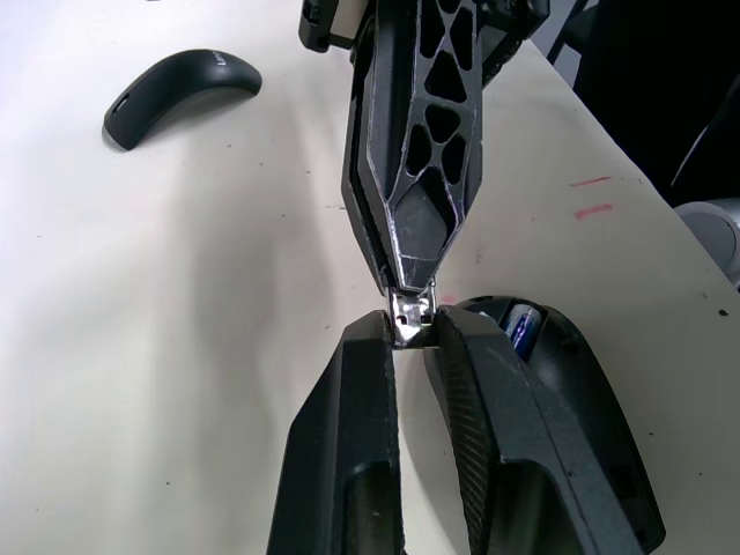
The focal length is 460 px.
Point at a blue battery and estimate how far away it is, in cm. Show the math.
Pixel: (523, 324)
Edge pixels: (505, 322), (535, 337)
Size in pixels = √((535 − 505)² + (337 − 322)²) = 34 px
Physical size ≈ 1.2 cm
Depth = focal length × physical size / size in pixels = 460 × 1.2 / 34 = 16.2 cm
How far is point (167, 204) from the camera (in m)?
0.27
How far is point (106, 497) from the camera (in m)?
0.18
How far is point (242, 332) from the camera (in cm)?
21.0
